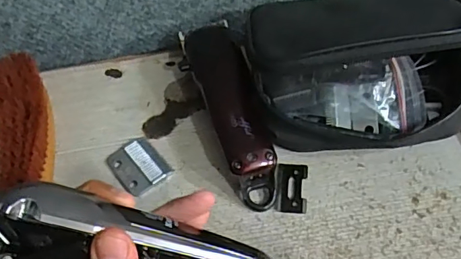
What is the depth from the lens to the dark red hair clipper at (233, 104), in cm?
38.1
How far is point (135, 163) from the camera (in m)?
0.377
